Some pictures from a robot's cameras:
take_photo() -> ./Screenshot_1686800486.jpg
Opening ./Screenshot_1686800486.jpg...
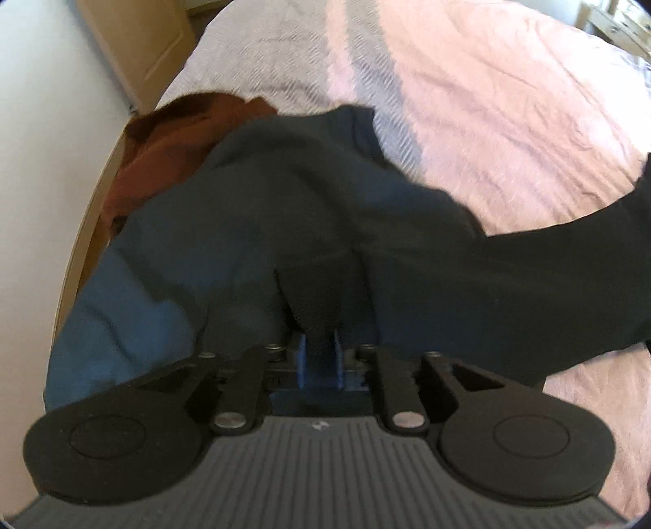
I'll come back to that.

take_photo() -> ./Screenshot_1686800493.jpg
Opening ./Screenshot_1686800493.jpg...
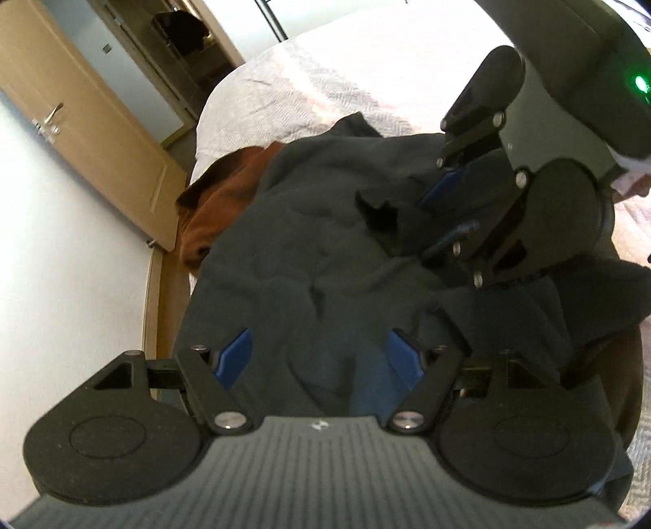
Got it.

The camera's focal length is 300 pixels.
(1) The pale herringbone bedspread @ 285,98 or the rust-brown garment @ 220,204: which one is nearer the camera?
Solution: The rust-brown garment
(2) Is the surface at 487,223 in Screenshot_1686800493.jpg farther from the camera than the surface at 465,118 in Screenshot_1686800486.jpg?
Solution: No
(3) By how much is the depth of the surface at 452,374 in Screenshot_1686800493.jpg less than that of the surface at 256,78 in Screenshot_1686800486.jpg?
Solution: 0.280 m
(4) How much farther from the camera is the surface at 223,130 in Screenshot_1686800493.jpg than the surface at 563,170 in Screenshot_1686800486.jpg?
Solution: 0.259 m
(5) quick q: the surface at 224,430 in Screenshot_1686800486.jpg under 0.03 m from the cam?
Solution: No
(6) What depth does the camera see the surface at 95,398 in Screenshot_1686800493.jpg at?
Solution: Roughly 0.060 m
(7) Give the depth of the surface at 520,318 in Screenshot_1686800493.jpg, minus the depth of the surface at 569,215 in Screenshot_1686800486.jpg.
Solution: -0.124 m
